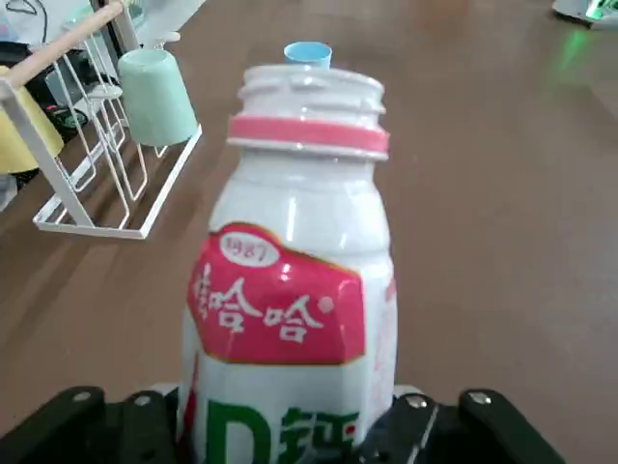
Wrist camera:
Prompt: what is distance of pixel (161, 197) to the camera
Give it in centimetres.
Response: 46.5 centimetres

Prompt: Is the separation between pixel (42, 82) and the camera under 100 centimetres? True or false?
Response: true

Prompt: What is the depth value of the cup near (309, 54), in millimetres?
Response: 619 millimetres

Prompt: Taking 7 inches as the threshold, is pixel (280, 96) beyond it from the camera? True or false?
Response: false

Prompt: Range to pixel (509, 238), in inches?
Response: 17.2 inches

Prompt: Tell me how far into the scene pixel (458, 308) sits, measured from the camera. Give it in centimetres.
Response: 37.2 centimetres

